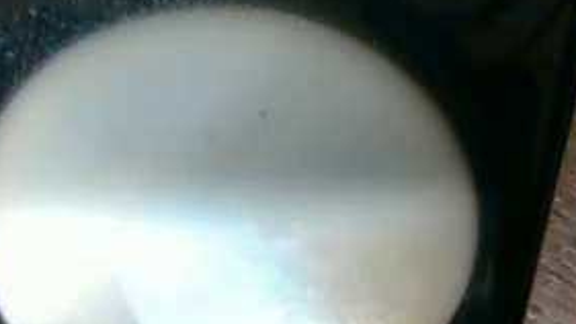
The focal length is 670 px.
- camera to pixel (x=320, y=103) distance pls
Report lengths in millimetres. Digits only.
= 71
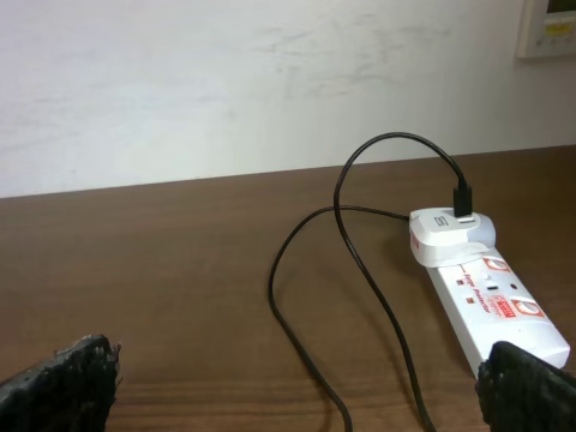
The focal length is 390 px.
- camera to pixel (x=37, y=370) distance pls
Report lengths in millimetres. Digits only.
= 74
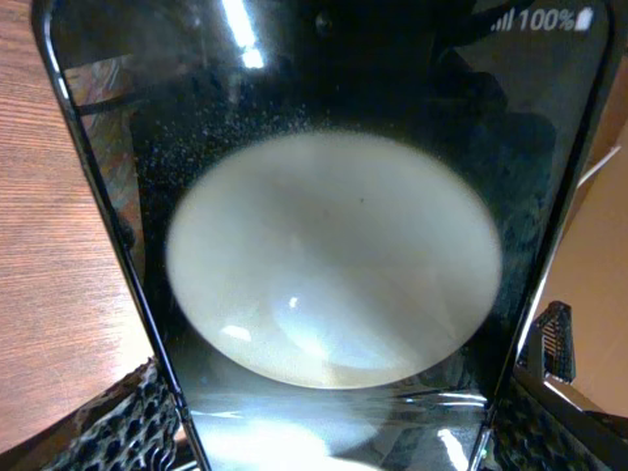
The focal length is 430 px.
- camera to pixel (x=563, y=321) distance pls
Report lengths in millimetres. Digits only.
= 383
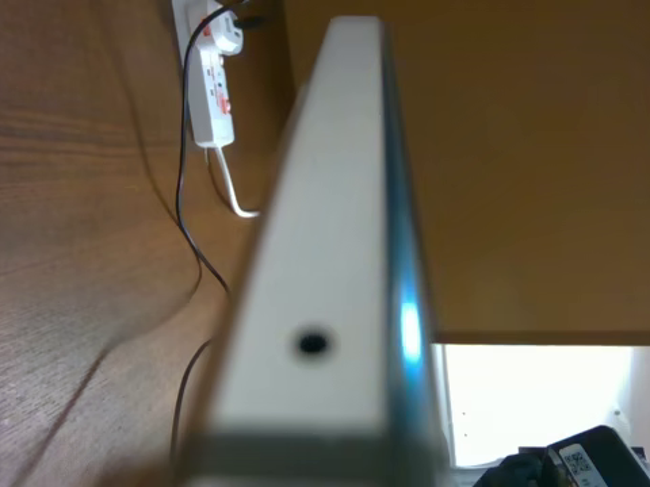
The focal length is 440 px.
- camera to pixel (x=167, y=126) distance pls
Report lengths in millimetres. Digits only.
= 475
